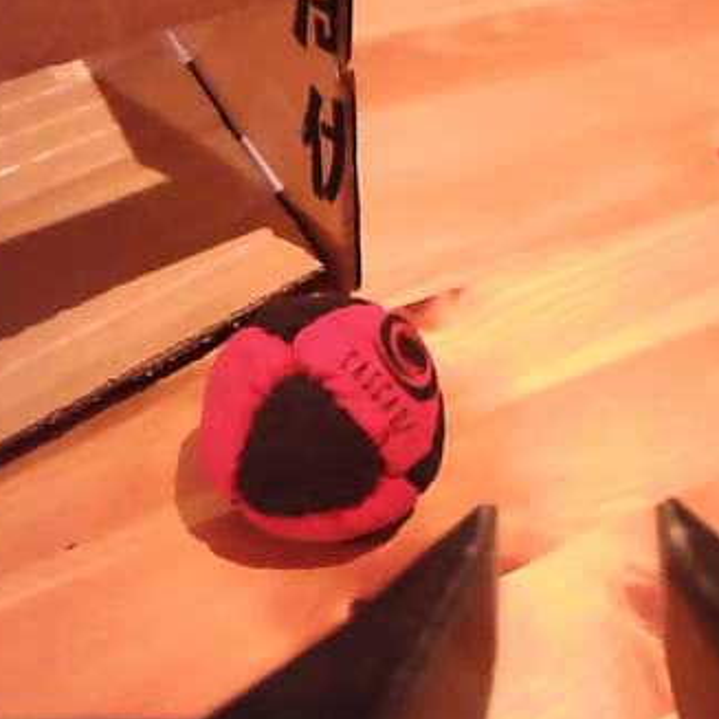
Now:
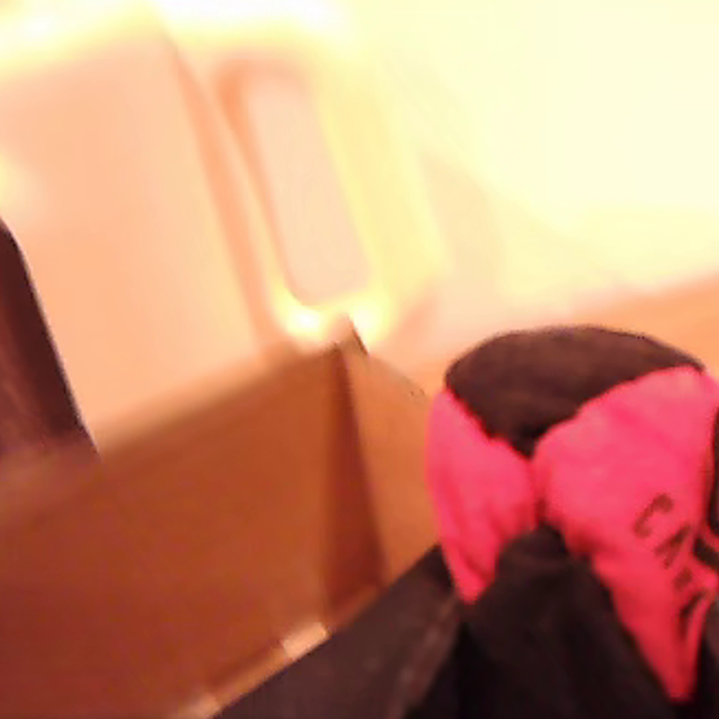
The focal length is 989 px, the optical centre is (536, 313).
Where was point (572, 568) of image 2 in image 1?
moved
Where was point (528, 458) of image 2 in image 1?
moved
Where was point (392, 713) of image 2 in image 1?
on the gripper
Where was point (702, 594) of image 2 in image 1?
on the gripper
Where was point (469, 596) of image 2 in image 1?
on the gripper
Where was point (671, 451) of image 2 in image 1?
moved
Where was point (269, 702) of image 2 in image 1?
on the gripper
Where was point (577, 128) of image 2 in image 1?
out of view
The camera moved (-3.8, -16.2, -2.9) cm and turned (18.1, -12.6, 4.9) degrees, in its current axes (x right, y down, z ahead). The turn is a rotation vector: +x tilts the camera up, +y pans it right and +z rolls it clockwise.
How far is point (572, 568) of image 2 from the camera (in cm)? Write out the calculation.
In image 1: it moved, so can't triangulate
Estimated depth ≈ 8.6 cm
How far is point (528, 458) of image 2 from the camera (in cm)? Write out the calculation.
In image 1: it moved, so can't triangulate
Estimated depth ≈ 9.0 cm
